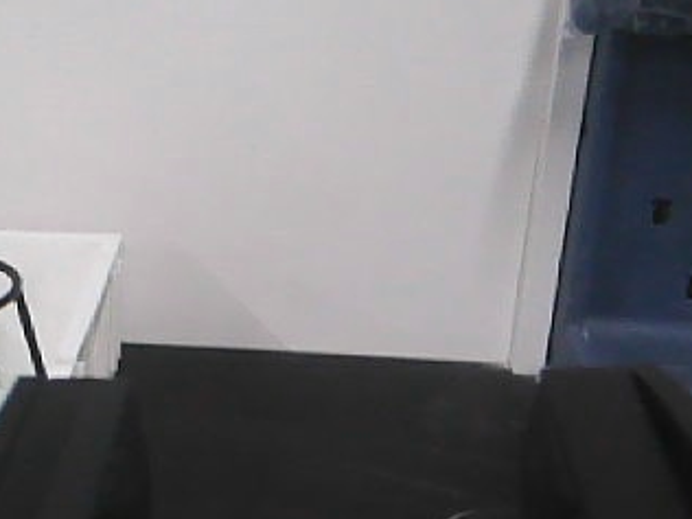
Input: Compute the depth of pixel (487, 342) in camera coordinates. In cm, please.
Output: The depth is 83.4 centimeters.
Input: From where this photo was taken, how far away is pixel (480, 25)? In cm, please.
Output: Somewhere near 73.1 centimeters.
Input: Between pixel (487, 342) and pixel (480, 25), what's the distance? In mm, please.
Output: Best guess: 245 millimeters.
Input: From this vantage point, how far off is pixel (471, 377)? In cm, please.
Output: Depth: 81.4 centimeters.
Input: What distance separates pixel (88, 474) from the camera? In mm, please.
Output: Roughly 96 millimeters.
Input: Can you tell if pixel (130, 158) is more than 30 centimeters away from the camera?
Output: Yes
